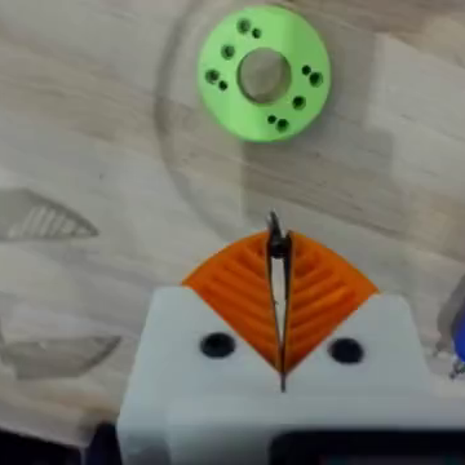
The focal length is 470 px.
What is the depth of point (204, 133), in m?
0.350
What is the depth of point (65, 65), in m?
0.328
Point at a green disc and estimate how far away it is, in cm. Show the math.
Position in the image: (262, 26)
Edges: (217, 27), (311, 121)
Span in pixels = sqrt((311 - 217)**2 + (121 - 27)**2) = 133 px
Actual span ~ 8.7 cm
Depth = focal length * actual span / span in pixels = 470 * 8.7 / 133 = 30.7 cm
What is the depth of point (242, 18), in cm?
30.1
